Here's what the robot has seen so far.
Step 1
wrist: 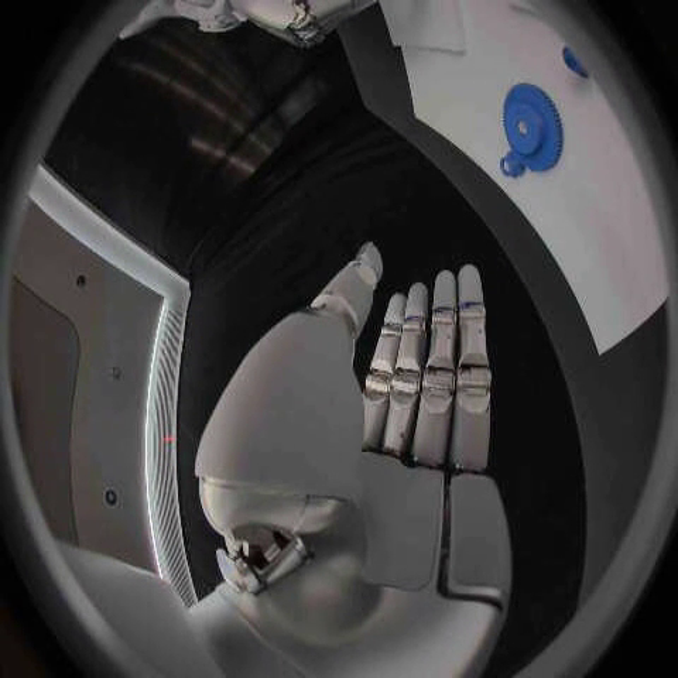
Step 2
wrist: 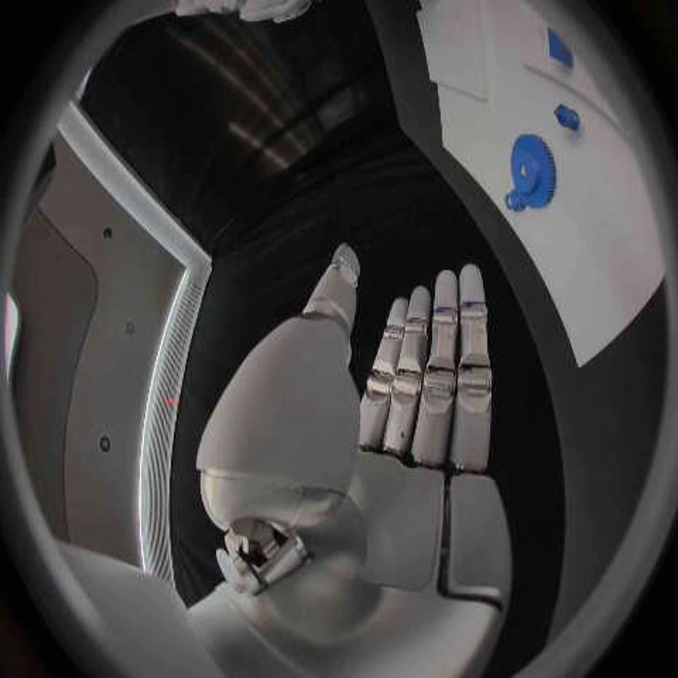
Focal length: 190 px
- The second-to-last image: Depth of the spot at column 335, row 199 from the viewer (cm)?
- 84.8 centimeters
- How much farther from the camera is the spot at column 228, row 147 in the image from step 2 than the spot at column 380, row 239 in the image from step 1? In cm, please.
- 18.0 centimeters
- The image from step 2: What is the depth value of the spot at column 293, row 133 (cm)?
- 90.8 centimeters
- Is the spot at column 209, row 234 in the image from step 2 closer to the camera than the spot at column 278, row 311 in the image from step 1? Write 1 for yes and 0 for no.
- 0
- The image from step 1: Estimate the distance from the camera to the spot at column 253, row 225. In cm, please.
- 110.2 centimeters
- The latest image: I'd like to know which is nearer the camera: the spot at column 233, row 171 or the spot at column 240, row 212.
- the spot at column 233, row 171
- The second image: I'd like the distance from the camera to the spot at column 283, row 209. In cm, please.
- 120.6 centimeters
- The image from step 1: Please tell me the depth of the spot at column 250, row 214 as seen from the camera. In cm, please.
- 116.0 centimeters
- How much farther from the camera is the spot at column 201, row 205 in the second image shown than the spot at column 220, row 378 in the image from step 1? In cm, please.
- 23.2 centimeters
